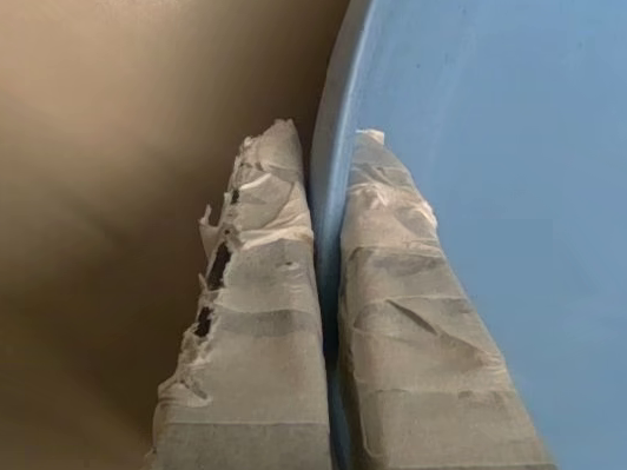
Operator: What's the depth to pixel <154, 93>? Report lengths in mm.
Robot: about 141 mm
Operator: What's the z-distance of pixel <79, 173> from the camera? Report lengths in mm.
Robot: about 139 mm
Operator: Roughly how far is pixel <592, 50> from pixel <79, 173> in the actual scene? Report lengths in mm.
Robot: about 115 mm
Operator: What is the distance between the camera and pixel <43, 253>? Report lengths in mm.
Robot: about 141 mm
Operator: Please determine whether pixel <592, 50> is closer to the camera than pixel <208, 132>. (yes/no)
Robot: no
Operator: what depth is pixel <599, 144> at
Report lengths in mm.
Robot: about 183 mm
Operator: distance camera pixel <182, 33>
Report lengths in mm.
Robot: about 140 mm
